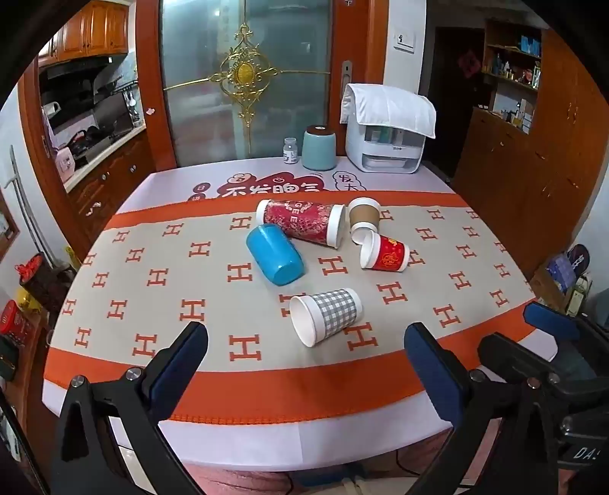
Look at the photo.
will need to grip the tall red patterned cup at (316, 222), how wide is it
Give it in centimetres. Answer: 7.4 centimetres
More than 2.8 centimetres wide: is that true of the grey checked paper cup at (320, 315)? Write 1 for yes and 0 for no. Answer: 1
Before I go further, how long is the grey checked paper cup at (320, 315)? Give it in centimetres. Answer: 10.4 centimetres
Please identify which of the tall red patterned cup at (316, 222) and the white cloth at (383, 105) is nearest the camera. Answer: the tall red patterned cup
